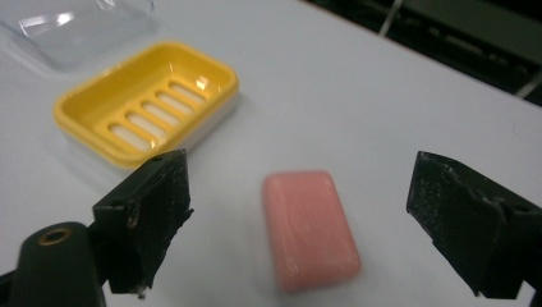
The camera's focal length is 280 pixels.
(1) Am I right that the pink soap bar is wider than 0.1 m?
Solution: no
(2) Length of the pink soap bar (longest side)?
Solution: 0.076 m
